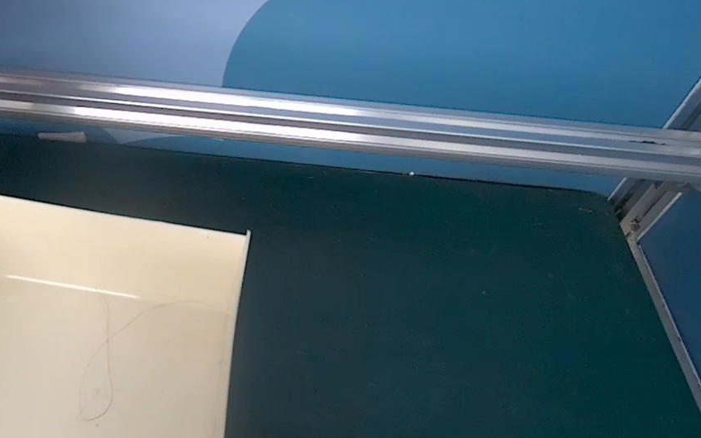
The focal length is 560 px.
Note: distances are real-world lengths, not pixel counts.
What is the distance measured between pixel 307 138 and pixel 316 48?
7.4 centimetres

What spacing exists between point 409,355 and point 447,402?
0.04 meters

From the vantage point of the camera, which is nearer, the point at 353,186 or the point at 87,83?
the point at 87,83

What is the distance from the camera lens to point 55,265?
0.26 metres

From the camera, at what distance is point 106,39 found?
464 mm

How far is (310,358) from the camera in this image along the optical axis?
44.8 centimetres

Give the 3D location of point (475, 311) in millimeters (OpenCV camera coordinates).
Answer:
(100, 74, 507)

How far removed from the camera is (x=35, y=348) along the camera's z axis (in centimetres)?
24.5

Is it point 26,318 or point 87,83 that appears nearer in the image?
point 26,318

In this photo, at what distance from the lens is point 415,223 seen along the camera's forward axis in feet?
1.82

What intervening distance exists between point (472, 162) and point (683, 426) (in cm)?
24.5

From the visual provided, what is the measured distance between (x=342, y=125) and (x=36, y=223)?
31.7 cm

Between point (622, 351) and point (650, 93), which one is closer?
point (622, 351)

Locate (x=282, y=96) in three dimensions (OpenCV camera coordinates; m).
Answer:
(-0.067, -0.108, 0.520)

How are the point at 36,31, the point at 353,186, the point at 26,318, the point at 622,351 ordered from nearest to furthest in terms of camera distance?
the point at 26,318 < the point at 36,31 < the point at 622,351 < the point at 353,186

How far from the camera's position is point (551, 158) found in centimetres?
53.1

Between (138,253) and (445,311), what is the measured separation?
310 millimetres

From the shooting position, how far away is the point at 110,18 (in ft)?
1.48

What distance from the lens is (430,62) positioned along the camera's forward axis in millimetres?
517

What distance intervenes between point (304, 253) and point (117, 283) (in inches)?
9.96

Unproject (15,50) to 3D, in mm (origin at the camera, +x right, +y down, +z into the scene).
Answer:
(-308, -146, 460)

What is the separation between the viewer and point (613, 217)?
606mm

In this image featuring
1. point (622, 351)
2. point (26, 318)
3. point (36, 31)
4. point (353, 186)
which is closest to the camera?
point (26, 318)
